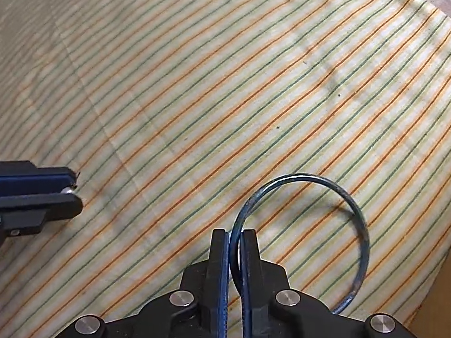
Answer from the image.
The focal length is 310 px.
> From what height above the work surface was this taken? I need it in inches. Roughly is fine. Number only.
6
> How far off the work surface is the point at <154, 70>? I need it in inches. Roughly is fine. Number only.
0
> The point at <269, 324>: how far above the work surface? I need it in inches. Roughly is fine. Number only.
3
